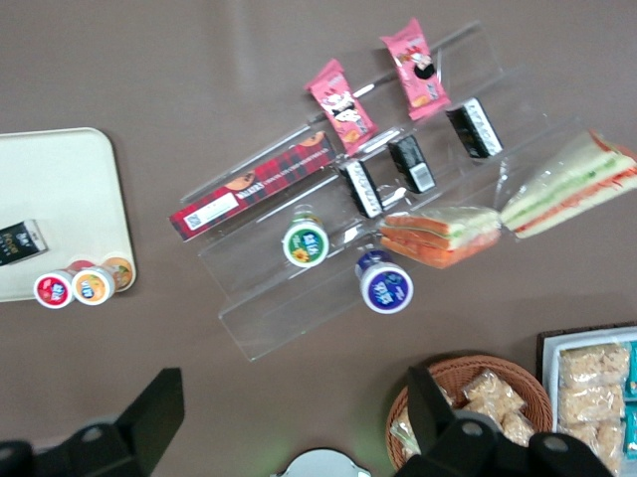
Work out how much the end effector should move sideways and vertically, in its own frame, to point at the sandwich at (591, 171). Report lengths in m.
The in-plane displacement from the gripper axis to the sandwich at (591, 171) amounts to 0.287 m right and 0.092 m up.

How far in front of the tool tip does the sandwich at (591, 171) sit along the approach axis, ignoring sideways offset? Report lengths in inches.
Projected onto the approach axis, the distance from the fingertips to the sandwich at (591, 171) comes to 10.0 in.

